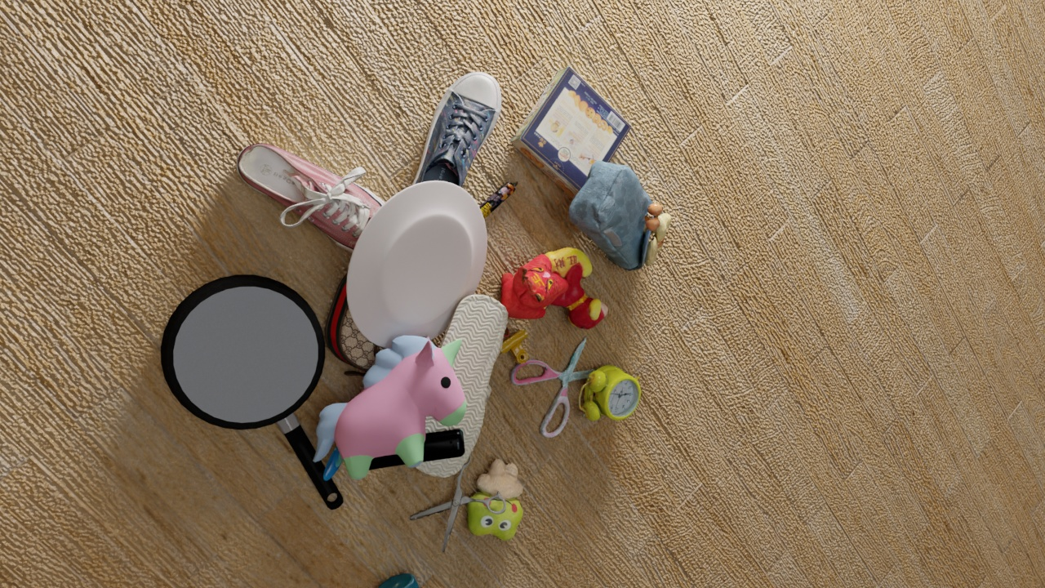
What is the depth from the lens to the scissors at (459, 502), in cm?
111.1
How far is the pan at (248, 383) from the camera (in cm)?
99.4
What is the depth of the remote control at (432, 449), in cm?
105.2
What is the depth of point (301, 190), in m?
0.939
